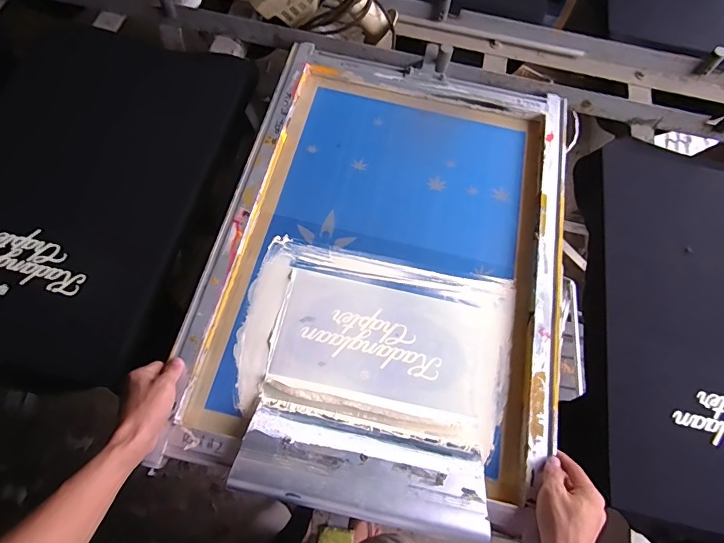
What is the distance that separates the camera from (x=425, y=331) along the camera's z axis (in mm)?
617

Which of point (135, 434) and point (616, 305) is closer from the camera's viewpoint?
point (135, 434)

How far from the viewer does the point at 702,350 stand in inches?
24.57

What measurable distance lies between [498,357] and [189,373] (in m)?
0.441

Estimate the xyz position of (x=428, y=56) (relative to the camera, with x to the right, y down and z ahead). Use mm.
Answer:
(129, -415, 793)

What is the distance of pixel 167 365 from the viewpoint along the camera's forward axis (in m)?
0.538

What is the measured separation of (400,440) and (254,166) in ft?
1.603

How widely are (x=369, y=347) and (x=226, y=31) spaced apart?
0.719m

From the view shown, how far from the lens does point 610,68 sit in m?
0.874

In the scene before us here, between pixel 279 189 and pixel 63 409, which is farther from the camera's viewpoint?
pixel 63 409

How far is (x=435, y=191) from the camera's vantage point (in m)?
0.714

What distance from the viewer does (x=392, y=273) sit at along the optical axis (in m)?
0.651

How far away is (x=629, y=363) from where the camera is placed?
60.6cm

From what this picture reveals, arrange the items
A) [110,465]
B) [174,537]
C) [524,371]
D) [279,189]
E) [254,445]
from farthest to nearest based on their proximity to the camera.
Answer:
1. [174,537]
2. [279,189]
3. [524,371]
4. [254,445]
5. [110,465]

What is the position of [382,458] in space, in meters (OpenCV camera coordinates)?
(0.026, 0.238, 0.513)

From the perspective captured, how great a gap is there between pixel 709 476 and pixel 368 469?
1.594ft

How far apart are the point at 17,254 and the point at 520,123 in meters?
0.887

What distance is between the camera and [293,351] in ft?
1.946

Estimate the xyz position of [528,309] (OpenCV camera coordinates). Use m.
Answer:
(0.255, 0.058, 0.625)

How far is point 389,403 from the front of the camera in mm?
561

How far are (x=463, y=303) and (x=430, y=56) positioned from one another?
1.613ft

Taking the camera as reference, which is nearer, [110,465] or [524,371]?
[110,465]

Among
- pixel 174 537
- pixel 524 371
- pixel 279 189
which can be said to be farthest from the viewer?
pixel 174 537
